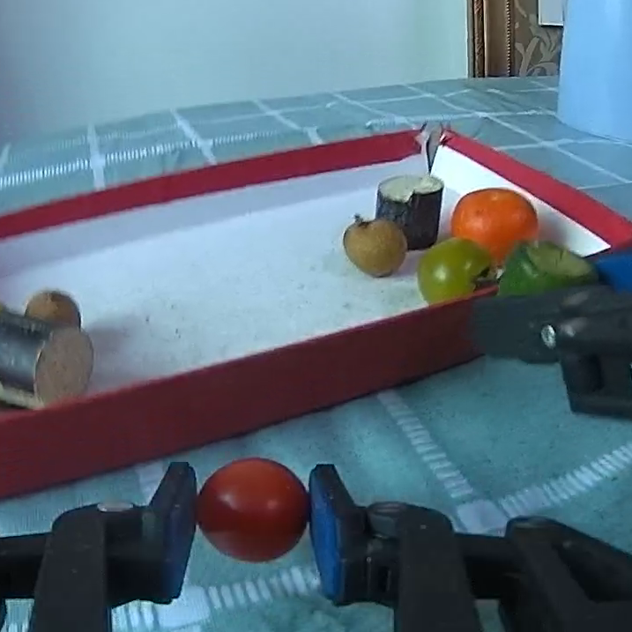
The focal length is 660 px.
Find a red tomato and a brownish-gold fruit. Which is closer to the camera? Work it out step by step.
Red tomato: at (252, 506), depth ≈ 14.0 cm
Brownish-gold fruit: at (374, 247), depth ≈ 29.9 cm
Comparison: 14.0 < 29.9
Answer: red tomato
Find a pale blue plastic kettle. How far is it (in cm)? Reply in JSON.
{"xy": [628, 68], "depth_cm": 48.3}
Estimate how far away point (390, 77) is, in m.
1.130
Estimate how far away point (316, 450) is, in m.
0.212
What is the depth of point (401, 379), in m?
0.234
